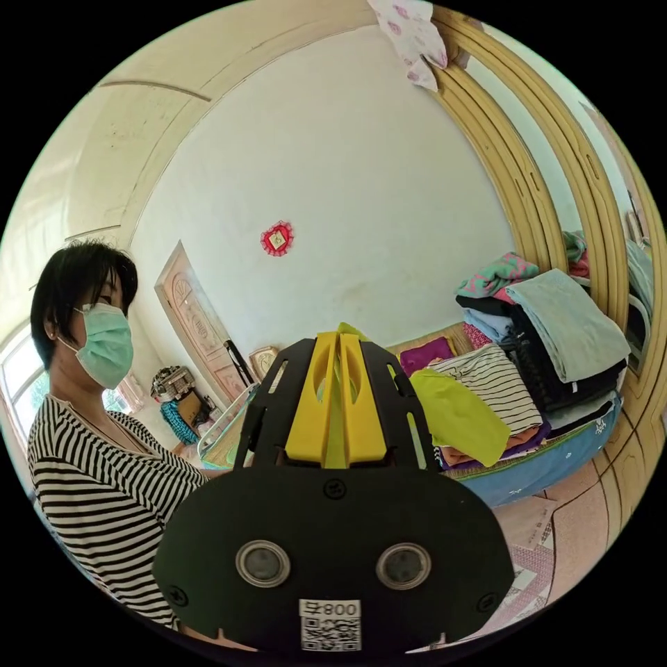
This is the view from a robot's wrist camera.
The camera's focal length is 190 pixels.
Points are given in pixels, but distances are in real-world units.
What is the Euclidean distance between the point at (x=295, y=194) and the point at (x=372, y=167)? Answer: around 0.71 meters
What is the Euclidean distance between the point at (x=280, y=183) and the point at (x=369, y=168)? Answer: around 0.81 meters
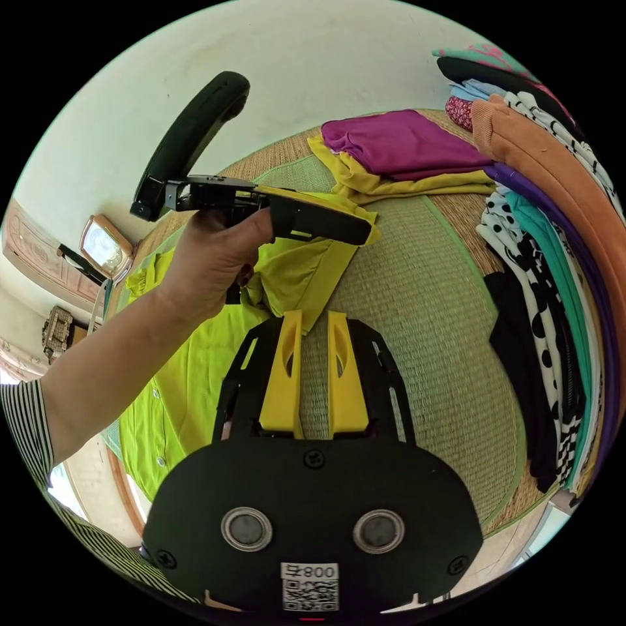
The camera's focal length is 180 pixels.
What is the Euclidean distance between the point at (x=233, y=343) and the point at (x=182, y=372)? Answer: around 0.13 meters
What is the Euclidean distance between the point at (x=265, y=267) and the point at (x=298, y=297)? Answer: around 0.06 meters
